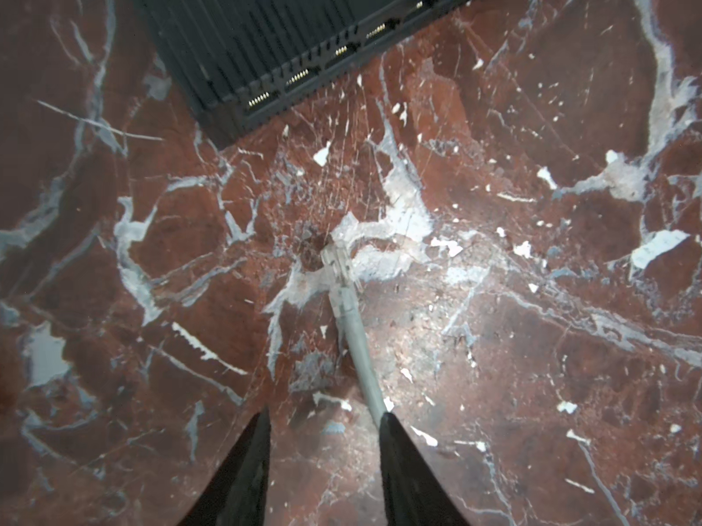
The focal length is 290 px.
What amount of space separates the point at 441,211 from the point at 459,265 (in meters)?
0.021

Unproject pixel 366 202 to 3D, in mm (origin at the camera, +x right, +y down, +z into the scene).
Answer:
(5, -21, 112)

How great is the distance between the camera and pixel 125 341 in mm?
100

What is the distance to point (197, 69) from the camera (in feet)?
0.240

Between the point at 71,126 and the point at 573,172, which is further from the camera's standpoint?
the point at 573,172

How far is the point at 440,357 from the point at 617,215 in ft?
0.302

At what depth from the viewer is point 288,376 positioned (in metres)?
0.112

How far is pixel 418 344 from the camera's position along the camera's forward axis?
0.396ft

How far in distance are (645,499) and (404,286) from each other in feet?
0.488

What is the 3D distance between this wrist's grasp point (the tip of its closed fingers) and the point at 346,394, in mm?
24

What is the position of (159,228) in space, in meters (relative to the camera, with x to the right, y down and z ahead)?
(-0.068, -0.011, 0.099)

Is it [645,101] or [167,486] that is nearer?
[167,486]

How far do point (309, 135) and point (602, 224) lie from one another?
12.4cm

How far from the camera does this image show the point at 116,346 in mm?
99

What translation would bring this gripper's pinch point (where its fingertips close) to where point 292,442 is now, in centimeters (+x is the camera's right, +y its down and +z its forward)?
(-1.4, 1.5, 2.0)

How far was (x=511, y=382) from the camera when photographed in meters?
0.130

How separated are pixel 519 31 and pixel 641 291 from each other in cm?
11.3

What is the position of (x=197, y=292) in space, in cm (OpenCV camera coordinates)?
(-5.6, 1.0, 10.3)

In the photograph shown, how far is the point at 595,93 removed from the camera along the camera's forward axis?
0.414 feet

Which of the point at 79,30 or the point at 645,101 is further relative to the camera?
the point at 645,101

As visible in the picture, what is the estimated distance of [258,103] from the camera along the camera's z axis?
91mm

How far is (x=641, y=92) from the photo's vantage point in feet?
0.427

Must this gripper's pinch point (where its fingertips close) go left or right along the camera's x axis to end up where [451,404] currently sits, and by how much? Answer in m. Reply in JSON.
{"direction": "right", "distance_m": 0.050}

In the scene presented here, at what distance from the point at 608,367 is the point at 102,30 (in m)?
0.229

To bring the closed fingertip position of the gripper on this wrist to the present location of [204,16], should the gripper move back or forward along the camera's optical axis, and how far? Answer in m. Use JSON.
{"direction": "back", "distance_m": 0.021}
